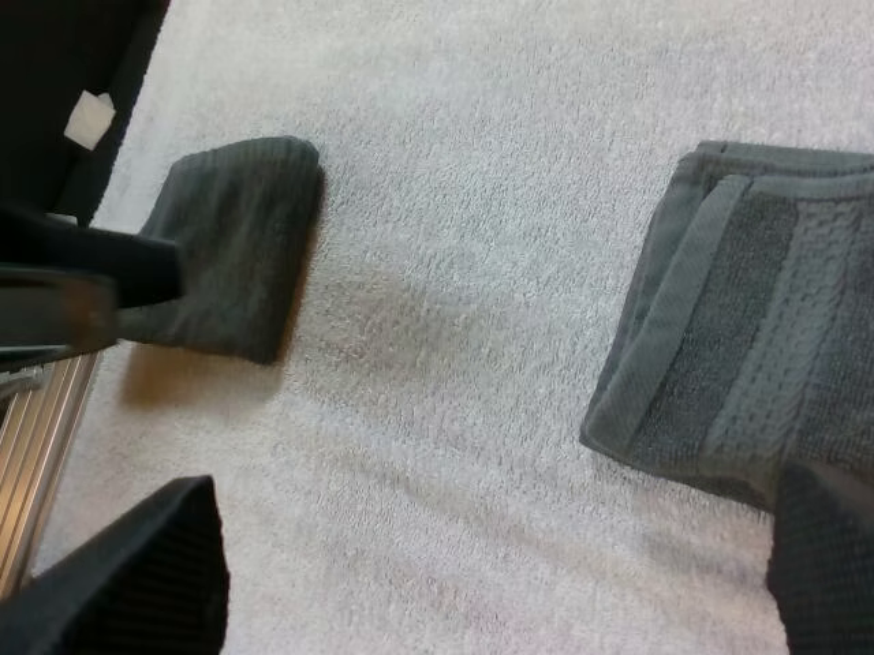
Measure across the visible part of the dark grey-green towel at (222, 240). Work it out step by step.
Actual size ≈ 14.7 cm
Opposite edges: (196, 350), (247, 140)
Apparent size = sqrt((247 - 196)^2 + (350 - 140)^2) = 216 px
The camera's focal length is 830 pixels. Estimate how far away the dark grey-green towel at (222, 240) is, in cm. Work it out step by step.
Depth = focal length * actual size / apparent size = 830 * 14.7 / 216 = 56.5 cm
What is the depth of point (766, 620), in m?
0.33
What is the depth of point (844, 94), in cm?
38.1
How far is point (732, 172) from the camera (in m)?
0.38
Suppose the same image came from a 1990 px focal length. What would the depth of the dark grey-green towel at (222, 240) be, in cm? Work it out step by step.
Depth = focal length * actual size / apparent size = 1990 * 14.7 / 216 = 135.4 cm
